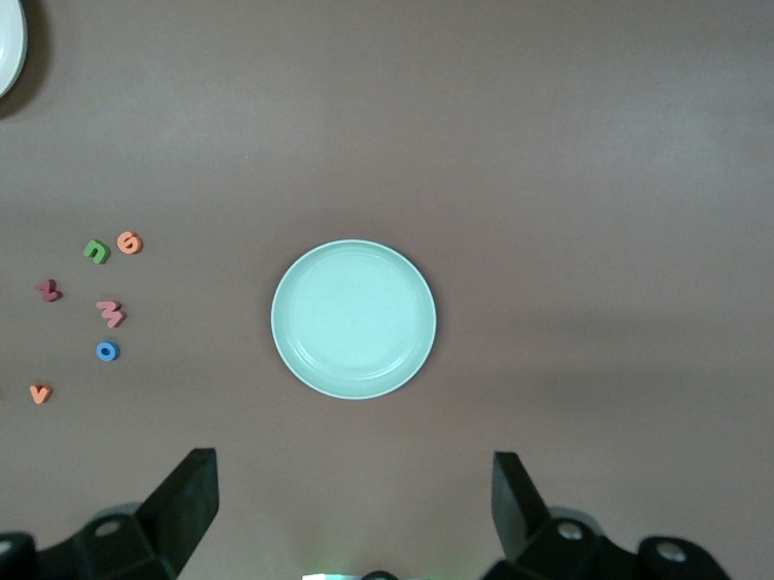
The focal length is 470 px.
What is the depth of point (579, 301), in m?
0.579
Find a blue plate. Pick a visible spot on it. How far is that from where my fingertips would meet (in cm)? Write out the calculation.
Where the fingertips would meet: at (359, 462), depth ≈ 16.4 cm
Blue plate: at (353, 308), depth ≈ 58.0 cm
Ahead = object depth - fingertip depth = 58.0 - 16.4 = 41.6 cm
Right of the fingertips ≈ -3.4 cm
Down from the fingertips ≈ -3.9 cm
Distance = √(ahead² + right² + down²) = √(41.6² + (-3.4)² + (-3.9)²) = 41.9 cm
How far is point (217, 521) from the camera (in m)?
0.654
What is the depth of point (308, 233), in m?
0.571
